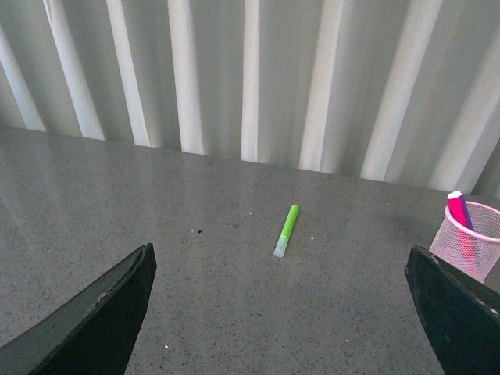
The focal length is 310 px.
> lateral delta fingertips to the cup at pixel 473,244
Measure in mm. Format: JSON Count left as positive.
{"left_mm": -291}
> Along the approach vector, what's the offset from the TCP to the cup at pixel 473,244? Measure in mm. Format: JSON
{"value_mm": 244}
